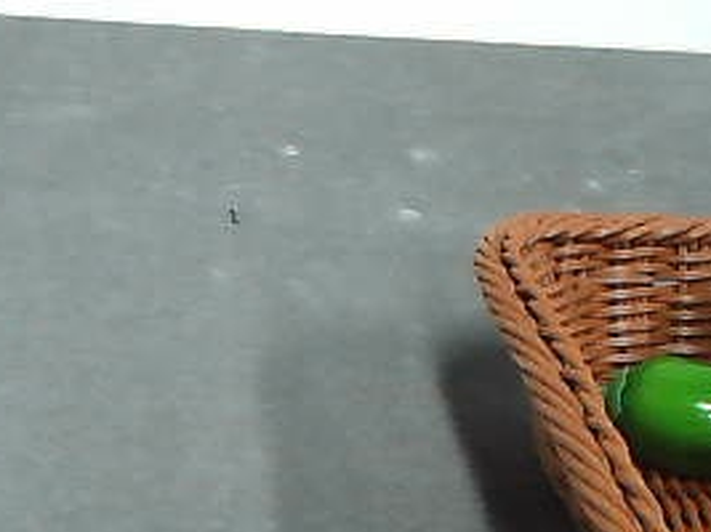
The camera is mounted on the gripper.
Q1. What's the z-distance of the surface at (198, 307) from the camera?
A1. 17.2 in

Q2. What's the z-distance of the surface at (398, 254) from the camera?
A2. 19.5 in

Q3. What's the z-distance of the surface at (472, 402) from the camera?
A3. 15.7 in

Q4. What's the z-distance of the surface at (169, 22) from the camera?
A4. 29.4 in

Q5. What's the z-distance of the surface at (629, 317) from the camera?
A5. 15.3 in

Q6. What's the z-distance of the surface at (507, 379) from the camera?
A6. 16.3 in

